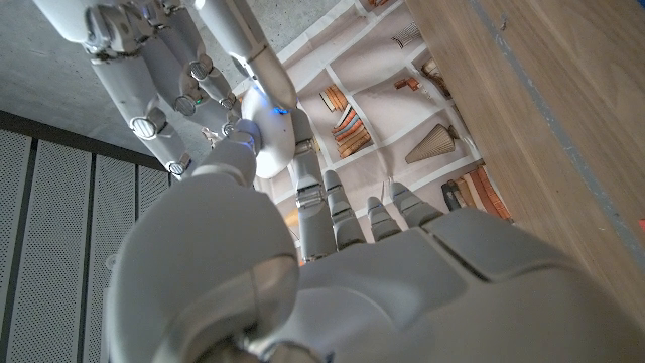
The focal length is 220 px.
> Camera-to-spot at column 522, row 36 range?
288 millimetres
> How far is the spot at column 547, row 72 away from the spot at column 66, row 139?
1687 millimetres
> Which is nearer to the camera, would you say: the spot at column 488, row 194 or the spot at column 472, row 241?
the spot at column 472, row 241
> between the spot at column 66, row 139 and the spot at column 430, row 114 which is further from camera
the spot at column 66, row 139
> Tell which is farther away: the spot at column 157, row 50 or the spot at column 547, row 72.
the spot at column 547, row 72
